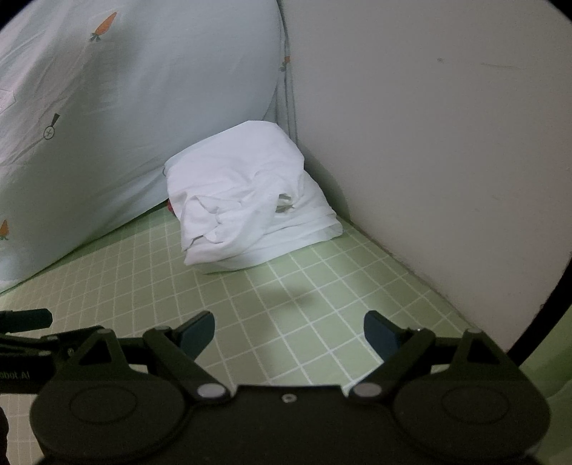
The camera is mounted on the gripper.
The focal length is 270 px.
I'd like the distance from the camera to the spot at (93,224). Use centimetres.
45.7 centimetres

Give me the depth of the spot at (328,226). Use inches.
18.2 inches

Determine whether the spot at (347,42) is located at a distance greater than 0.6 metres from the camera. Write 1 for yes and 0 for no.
0

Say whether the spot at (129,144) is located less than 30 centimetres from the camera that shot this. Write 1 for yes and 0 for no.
0

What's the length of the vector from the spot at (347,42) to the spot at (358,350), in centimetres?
46.7 centimetres

